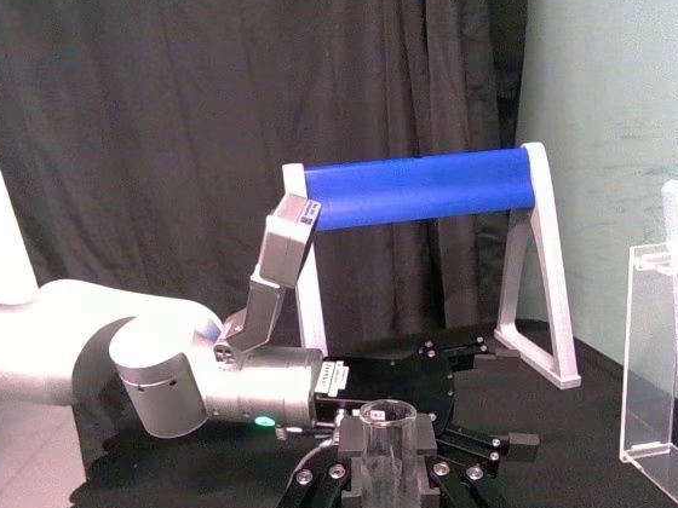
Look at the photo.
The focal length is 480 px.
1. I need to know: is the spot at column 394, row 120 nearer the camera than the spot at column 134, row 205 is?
Yep.
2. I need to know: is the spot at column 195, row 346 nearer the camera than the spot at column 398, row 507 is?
Nope.
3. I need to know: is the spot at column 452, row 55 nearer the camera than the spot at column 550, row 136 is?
Yep.
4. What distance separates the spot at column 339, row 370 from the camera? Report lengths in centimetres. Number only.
34.6
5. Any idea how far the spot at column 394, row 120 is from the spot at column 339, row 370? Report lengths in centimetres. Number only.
77.4
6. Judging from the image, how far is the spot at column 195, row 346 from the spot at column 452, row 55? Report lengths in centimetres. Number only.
68.4
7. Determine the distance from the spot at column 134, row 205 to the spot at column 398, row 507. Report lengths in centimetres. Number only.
123.4
